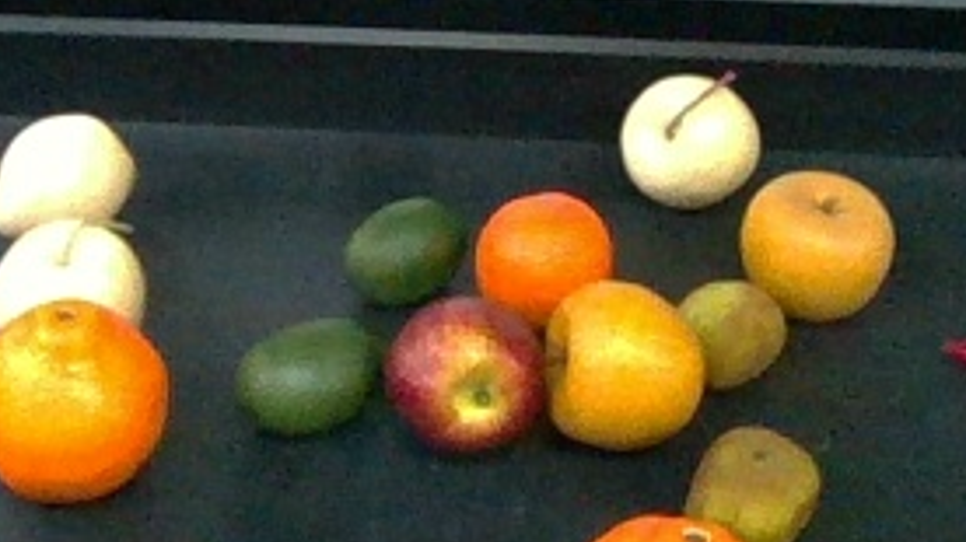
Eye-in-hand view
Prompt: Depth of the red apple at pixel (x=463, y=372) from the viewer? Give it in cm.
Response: ~70.8 cm.

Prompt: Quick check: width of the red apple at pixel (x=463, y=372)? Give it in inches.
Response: ~3.1 in.

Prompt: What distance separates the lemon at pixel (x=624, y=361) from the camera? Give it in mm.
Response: ~707 mm.

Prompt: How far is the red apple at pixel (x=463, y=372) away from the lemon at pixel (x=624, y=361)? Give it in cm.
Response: ~8.2 cm.

